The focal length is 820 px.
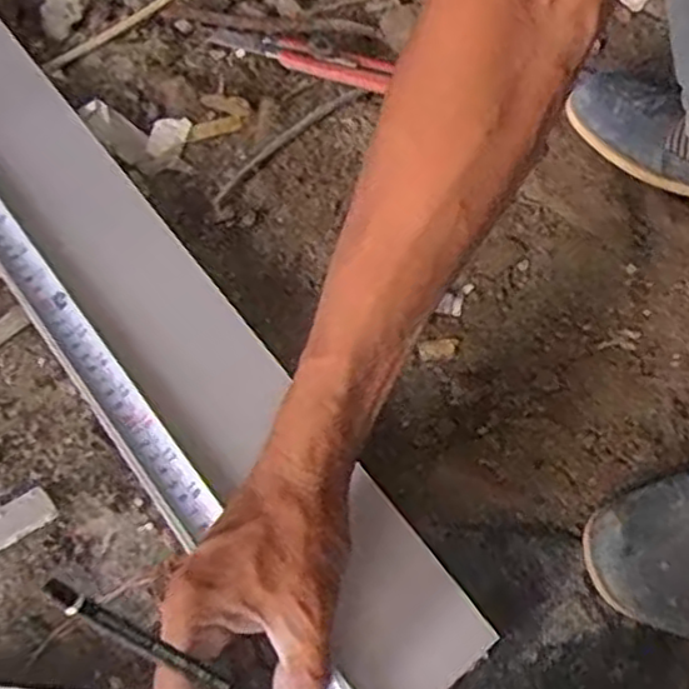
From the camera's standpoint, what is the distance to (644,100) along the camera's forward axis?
59.2 cm

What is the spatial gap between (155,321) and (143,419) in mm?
76

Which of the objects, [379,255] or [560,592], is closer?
[379,255]

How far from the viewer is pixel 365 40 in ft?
2.25

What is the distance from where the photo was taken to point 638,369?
536 mm

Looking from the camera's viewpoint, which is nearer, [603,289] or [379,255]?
[379,255]

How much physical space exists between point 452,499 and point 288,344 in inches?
5.84

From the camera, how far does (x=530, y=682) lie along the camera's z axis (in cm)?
44.6

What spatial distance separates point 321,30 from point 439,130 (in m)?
0.40

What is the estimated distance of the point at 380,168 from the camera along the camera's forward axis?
0.35 m

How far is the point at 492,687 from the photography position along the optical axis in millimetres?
445

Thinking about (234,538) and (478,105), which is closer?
(478,105)

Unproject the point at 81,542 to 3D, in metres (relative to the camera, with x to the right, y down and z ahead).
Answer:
(-0.146, 0.110, 0.502)

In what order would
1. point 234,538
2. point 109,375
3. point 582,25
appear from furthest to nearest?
point 109,375
point 234,538
point 582,25

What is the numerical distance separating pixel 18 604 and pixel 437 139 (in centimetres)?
34.0

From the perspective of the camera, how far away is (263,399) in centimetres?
52.4

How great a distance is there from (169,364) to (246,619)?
211mm

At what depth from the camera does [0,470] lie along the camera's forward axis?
1.725 ft

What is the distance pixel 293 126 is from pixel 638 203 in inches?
10.74

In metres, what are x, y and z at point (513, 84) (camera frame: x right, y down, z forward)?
(0.071, -0.109, 0.331)

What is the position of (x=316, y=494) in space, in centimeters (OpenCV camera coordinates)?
(-1.1, 6.5, 37.1)

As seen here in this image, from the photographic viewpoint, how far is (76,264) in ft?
1.87

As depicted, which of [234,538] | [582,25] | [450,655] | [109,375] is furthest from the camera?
[109,375]
